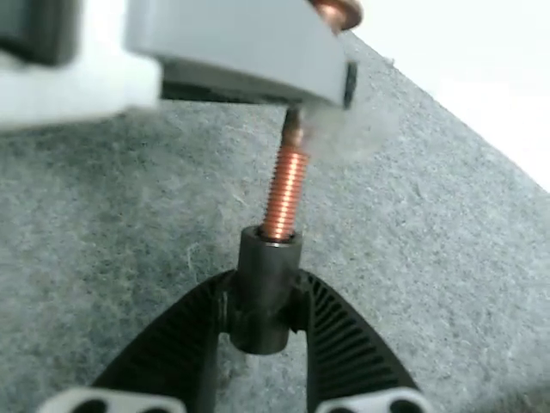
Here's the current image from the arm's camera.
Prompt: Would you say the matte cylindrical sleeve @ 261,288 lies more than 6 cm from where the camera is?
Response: yes

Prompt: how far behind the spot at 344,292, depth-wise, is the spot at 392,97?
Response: Around 18.8 cm, I think.

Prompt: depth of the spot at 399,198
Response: Roughly 31.1 cm from the viewpoint.

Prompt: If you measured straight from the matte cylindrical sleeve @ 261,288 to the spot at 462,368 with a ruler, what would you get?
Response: 17.8 cm or so.

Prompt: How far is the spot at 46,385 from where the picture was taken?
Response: Roughly 15.1 cm from the viewpoint.

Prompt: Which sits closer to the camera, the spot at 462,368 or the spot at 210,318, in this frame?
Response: I'd say the spot at 210,318.

